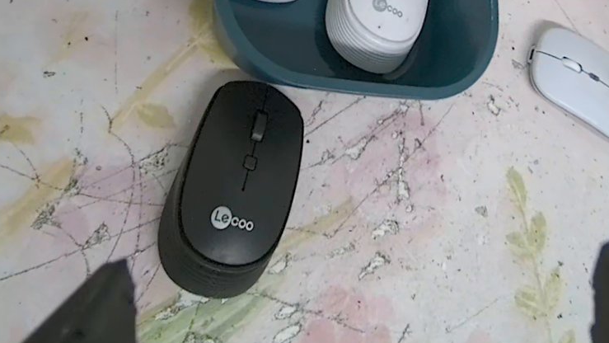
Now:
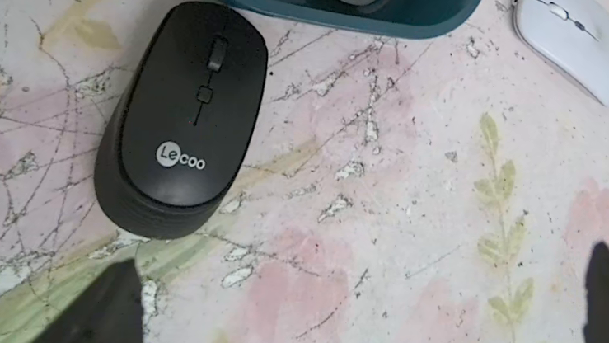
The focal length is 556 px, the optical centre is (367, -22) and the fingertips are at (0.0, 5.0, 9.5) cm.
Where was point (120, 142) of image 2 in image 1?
[179, 209]
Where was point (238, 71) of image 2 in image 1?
[278, 139]
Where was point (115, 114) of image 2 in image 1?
[174, 185]
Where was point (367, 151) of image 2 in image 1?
[400, 209]
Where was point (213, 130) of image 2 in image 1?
[258, 194]
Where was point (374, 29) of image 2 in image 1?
[398, 94]
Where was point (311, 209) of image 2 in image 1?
[351, 267]
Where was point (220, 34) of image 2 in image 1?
[261, 108]
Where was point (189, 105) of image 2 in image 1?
[237, 173]
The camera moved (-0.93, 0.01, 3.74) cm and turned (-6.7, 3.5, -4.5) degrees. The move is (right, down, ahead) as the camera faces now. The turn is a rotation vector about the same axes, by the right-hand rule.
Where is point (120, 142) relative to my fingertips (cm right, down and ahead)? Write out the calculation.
Match in image 1: (179, 209)
Lens distortion: small, but non-square pixels can throw off triangulation
Estimated depth ≈ 22.7 cm
Right of the camera ≈ -10.1 cm
Down from the camera ≈ 6.3 cm
Offset = (right, down, depth) - fingertips = (-10.1, 6.3, 22.7) - (0.0, 5.0, 9.5) = (-10.1, 1.3, 13.2) cm
Is that point where the fingertips would close? no
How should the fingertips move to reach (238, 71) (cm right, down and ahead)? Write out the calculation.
Match in image 1: (278, 139)
Lens distortion: small
With the camera's turn undone = (278, 139) rotated by (6.7, -3.5, 4.5) degrees = (236, 63)
Shift in y = 63 - 71 = -8 px, too small to triangulate
Estimated depth ≈ 25.6 cm
Right of the camera ≈ -5.9 cm
Down from the camera ≈ 4.0 cm
Offset = (right, down, depth) - fingertips = (-5.9, 4.0, 25.6) - (0.0, 5.0, 9.5) = (-5.9, -1.0, 16.1) cm
Is that point where the fingertips would close? no
